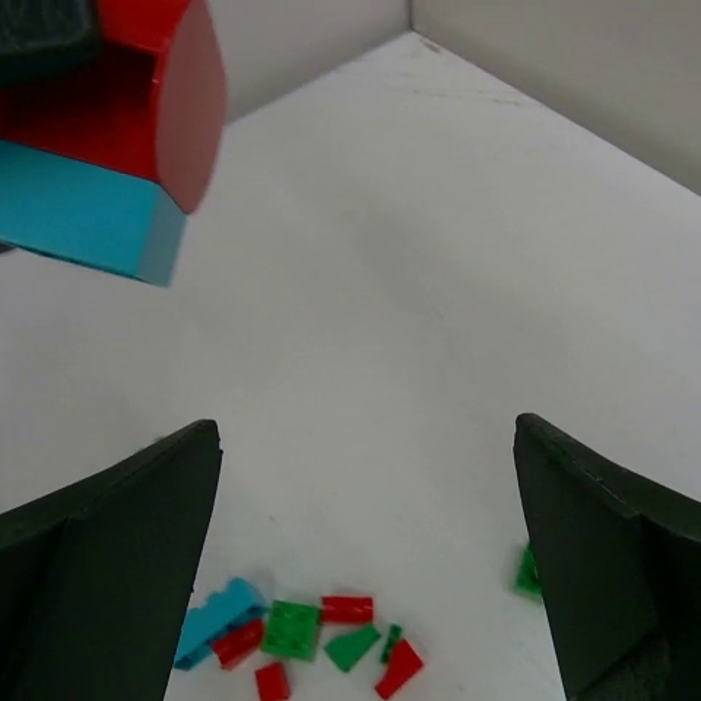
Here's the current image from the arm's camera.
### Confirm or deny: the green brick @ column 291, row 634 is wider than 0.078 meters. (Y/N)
N

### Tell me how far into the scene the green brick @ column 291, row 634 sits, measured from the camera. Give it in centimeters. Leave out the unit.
36.0

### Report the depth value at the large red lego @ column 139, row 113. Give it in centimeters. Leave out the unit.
10.7

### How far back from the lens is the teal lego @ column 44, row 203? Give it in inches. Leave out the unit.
4.3

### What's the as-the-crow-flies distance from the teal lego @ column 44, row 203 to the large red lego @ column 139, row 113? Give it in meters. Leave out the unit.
0.026

